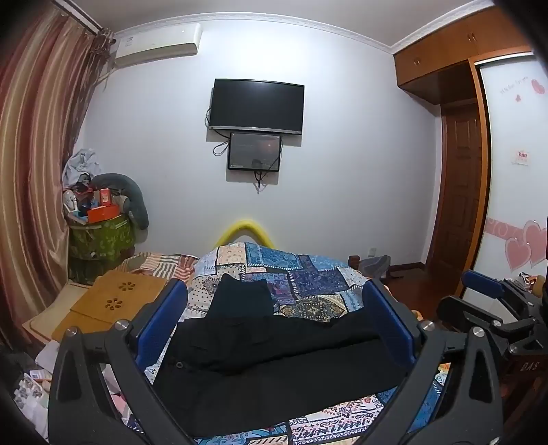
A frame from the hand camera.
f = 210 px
Input: In the actual world, the point at column 258, row 205 is how far from the point at column 167, row 378 in centimeters? Number only.
Output: 147
Input: Camera distance of the point at column 270, row 214 in centimeters? Number only.
Output: 174
Input: Pick the nearer of the point at column 167, row 378 and the point at column 210, row 181.
Output: point at column 167, row 378
Input: how far past the point at column 216, row 127 is the point at column 258, row 205, depth-wise
Give it in centimeters. Number only.
Output: 27
Input: need distance the point at column 270, row 214 to the point at column 212, row 154
Give it in centimeters. Number only.
Output: 68
Input: what depth is the point at column 212, row 154 at
Give it in centimeters. Number only.
Output: 155
Input: For the log: distance between the point at column 216, row 127 and the point at column 210, row 181 in centimeters? Number only.
Output: 44
Input: How far from the camera would you say the point at column 141, row 207 is in centimeters? Number only.
Output: 145
